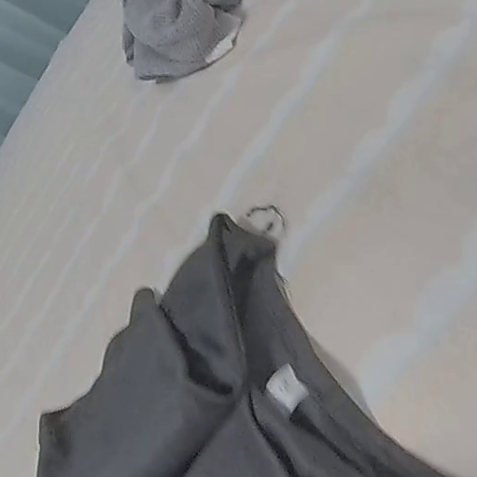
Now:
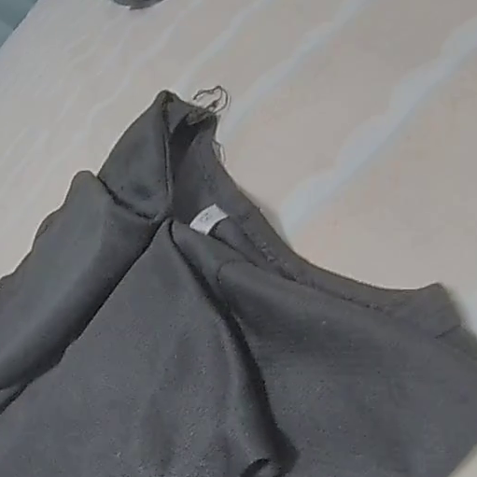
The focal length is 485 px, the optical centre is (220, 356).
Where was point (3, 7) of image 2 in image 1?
[18, 56]
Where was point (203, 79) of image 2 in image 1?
[252, 191]
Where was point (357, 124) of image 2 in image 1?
[431, 277]
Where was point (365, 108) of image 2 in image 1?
[437, 256]
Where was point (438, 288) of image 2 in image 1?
out of view
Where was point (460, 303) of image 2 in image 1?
out of view
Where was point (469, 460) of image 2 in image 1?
out of view
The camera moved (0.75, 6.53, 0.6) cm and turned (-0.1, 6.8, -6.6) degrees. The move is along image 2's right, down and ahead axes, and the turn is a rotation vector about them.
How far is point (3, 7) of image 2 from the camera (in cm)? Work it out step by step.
In image 1: (18, 56)
Lens distortion: too large to triangulate
Depth ≈ 119.4 cm
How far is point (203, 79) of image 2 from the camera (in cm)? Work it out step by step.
In image 1: (252, 191)
Lens distortion: too large to triangulate
Depth ≈ 25.1 cm
